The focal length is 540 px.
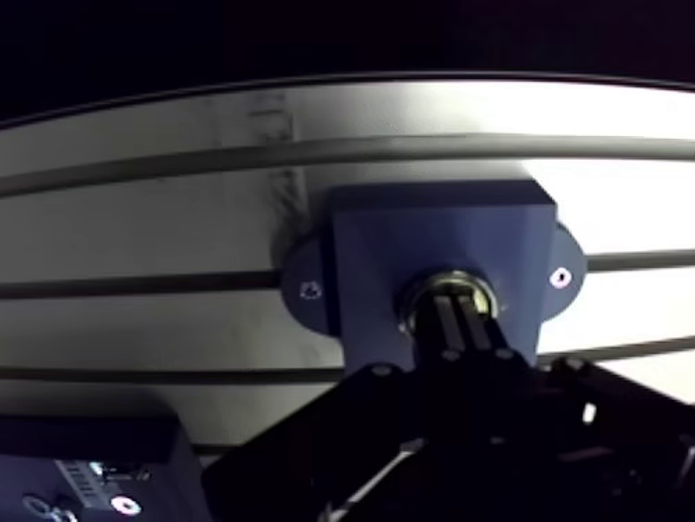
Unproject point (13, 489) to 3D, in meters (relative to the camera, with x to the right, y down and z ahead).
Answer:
(-0.223, 0.150, 0.278)

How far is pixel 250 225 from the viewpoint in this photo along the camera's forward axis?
196mm

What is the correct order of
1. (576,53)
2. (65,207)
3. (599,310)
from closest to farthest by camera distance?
(576,53), (65,207), (599,310)

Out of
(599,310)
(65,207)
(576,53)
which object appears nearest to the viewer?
(576,53)

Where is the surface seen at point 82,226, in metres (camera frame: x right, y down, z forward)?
(-0.107, -0.014, 0.196)

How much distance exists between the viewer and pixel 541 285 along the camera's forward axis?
17.8 centimetres

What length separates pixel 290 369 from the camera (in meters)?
0.24

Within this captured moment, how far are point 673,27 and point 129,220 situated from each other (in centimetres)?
22.2

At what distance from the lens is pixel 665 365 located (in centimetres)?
23.2

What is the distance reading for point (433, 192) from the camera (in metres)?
0.18

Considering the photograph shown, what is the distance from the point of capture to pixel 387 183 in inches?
7.33

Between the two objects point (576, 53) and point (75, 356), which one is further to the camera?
point (75, 356)

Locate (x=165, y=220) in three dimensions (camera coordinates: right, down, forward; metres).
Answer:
(-0.069, -0.016, 0.195)

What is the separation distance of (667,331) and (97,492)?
1.060 feet

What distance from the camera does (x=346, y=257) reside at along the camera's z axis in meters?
0.17

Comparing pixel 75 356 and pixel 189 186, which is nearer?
pixel 189 186

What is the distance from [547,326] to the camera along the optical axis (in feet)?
0.71

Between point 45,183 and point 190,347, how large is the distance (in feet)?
0.31

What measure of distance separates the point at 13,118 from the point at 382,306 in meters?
0.16

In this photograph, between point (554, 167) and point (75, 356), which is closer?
point (554, 167)

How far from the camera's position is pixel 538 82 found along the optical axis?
0.557ft

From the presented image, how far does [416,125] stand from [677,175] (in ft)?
0.36

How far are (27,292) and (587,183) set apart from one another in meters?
0.25
